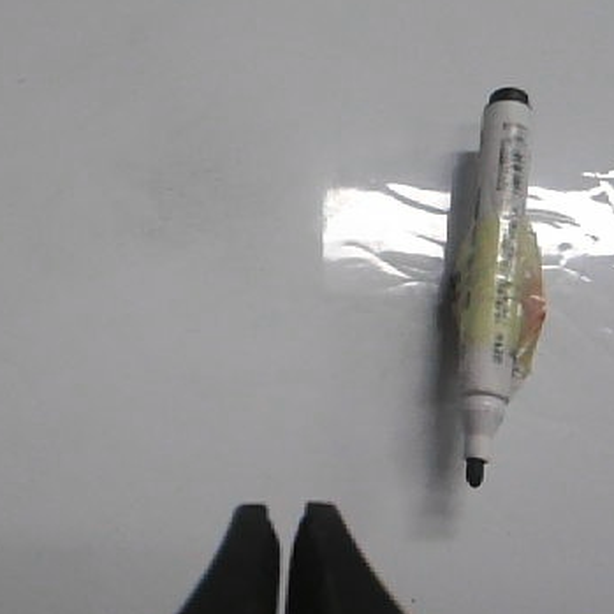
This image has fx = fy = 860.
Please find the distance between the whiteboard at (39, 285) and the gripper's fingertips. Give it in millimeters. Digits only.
181

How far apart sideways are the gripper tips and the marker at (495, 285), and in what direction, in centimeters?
right: 6.4

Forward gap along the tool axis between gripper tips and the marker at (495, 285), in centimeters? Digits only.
14.3

